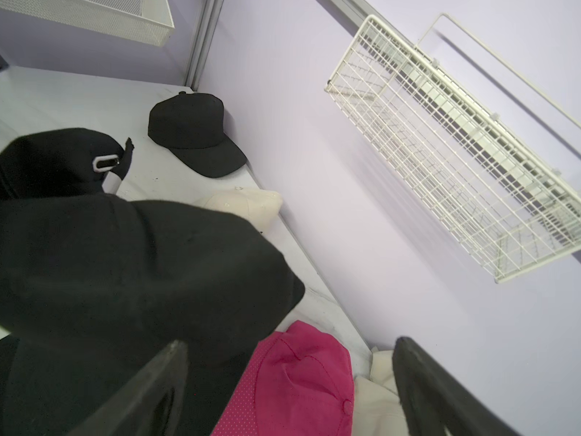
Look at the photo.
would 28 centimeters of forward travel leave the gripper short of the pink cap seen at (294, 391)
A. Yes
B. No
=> B. No
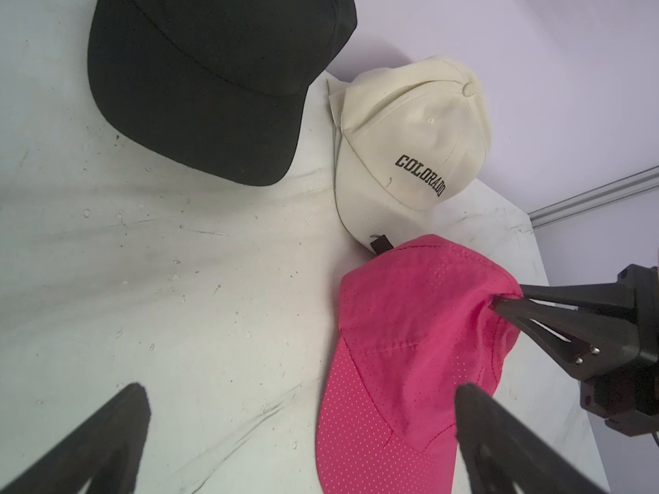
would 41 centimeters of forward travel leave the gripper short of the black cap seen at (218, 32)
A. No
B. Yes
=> A. No
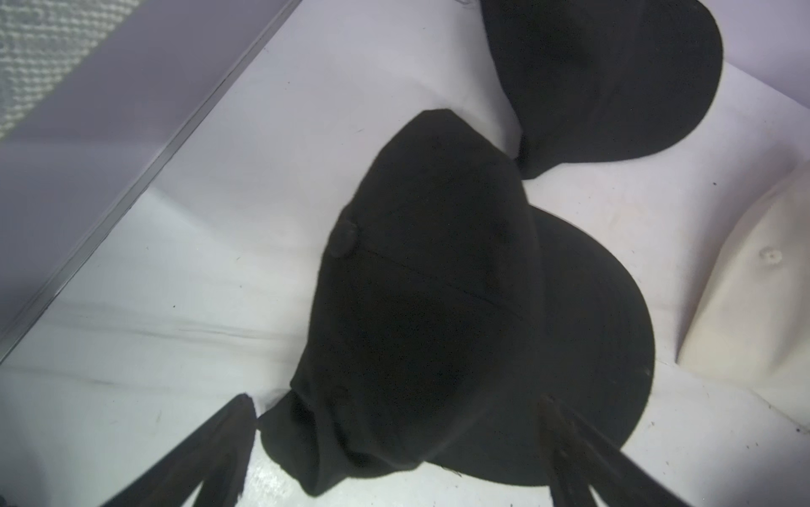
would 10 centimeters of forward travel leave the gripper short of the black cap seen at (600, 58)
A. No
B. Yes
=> B. Yes
